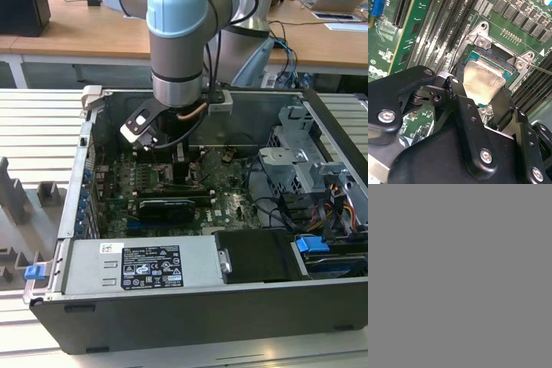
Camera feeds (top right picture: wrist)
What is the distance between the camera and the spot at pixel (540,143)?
10.2 cm.
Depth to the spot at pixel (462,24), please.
Close to 13.7 cm.
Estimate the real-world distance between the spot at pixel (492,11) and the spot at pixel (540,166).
About 12.2 cm, straight-line.
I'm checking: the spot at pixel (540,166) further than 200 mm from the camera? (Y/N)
N
